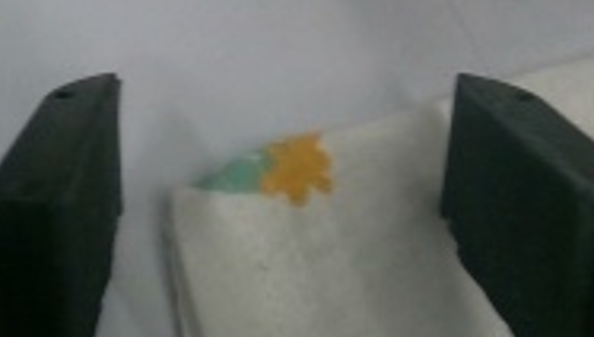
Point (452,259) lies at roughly 11 centimeters from the camera.
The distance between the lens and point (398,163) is 12 centimeters.
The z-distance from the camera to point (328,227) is 11 centimeters.
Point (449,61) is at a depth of 12 centimeters.
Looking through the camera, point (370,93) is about 12 centimeters away.
